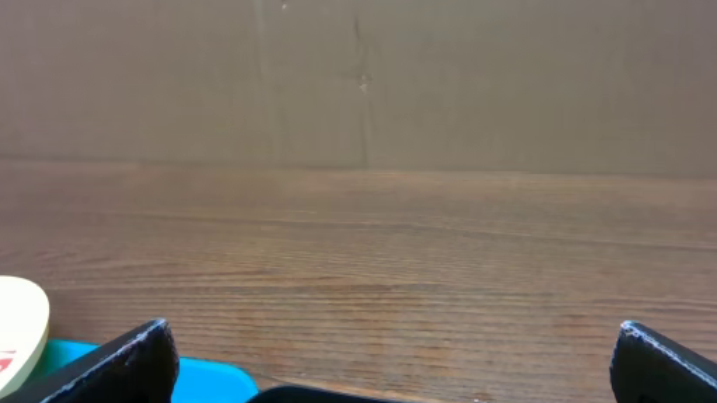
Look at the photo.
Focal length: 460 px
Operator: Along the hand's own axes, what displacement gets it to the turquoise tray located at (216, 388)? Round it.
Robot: left 0.12 m, down 0.19 m, forward 0.15 m
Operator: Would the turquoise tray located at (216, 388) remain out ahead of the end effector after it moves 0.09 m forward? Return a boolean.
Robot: true
